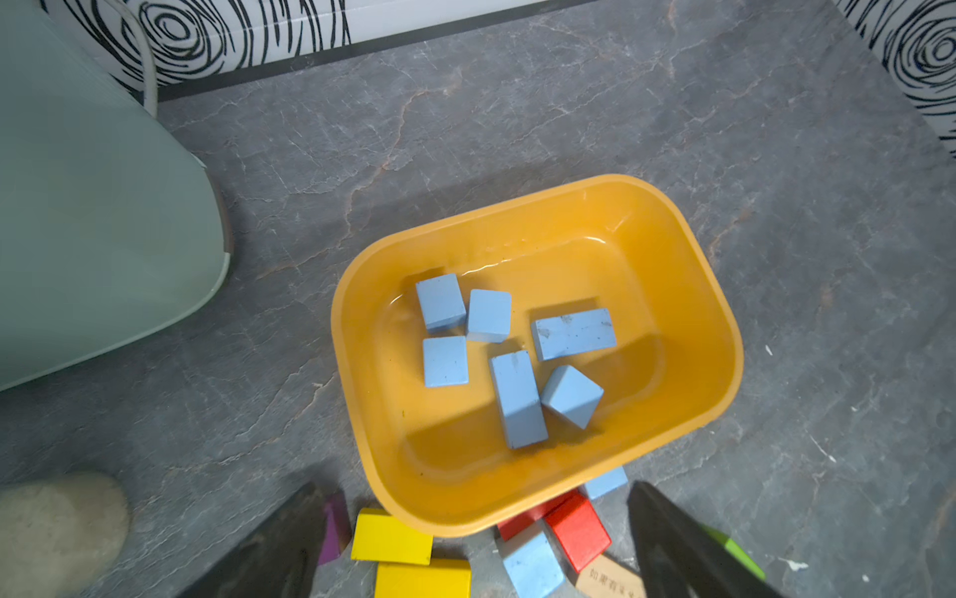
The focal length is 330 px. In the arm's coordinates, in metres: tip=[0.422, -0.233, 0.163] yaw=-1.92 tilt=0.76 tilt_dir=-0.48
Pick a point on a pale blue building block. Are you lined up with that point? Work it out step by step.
Pale blue building block: at (489, 304)
Spot straight below the gripper: (447, 439)
Offset right in the image ≈ 0.027 m
Offset up in the image ≈ 0.086 m
Image right, in the arm's axes = (cos(yaw), sin(yaw)) = (cos(-1.92), sin(-1.92)) = (-0.342, -0.940)
Image up, in the arm's axes = (-sin(yaw), cos(yaw)) = (0.940, -0.342)
Move = offset right * image right + offset up * image up = 0.027 * (-0.342, -0.940) + 0.086 * (0.940, -0.342) = (0.072, -0.055) m
Goal = tip + move = (0.422, -0.233) + (0.072, -0.055) = (0.494, -0.288) m
Distance to move = sqrt(0.072^2 + (-0.055)^2) = 0.091 m
Lined up (within 0.02 m)? 0.091 >= 0.02, so no
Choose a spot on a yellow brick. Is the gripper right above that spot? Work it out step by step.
Yellow brick: at (386, 540)
Spot straight below the gripper: (447, 439)
Offset right in the image ≈ -0.038 m
Offset up in the image ≈ -0.055 m
Image right, in the arm's axes = (cos(yaw), sin(yaw)) = (cos(-1.92), sin(-1.92)) = (-0.342, -0.940)
Image up, in the arm's axes = (-sin(yaw), cos(yaw)) = (0.940, -0.342)
Move = offset right * image right + offset up * image up = -0.038 * (-0.342, -0.940) + (-0.055) * (0.940, -0.342) = (-0.039, 0.055) m
Goal = tip + move = (0.422, -0.233) + (-0.039, 0.055) = (0.383, -0.178) m
Distance to move = sqrt((-0.039)^2 + 0.055^2) = 0.067 m
Lined up (within 0.02 m)? 0.067 >= 0.02, so no
